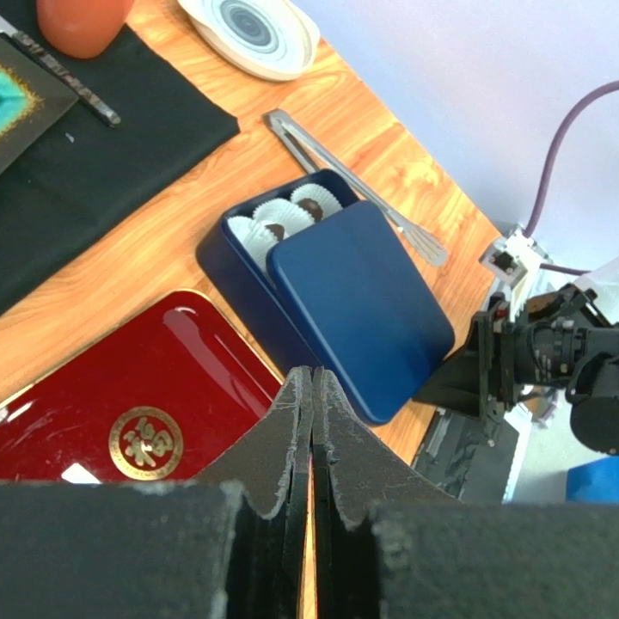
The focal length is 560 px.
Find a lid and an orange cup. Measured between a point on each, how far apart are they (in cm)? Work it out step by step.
Lid: at (362, 308), depth ≈ 52.1 cm
Orange cup: at (76, 31), depth ≈ 50.6 cm
Offset across the image ≈ 36.4 cm
Depth offset = 52.1 - 50.6 = 1.5 cm
Distance = √(offset across the image² + depth offset²) = √(36.4² + 1.5²) = 36.4 cm
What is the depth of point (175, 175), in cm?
53.4
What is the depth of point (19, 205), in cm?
43.0
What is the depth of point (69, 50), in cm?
52.4
